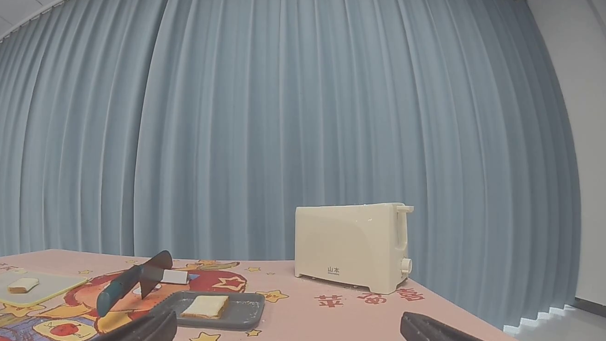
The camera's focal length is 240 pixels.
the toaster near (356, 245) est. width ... 0.151 m
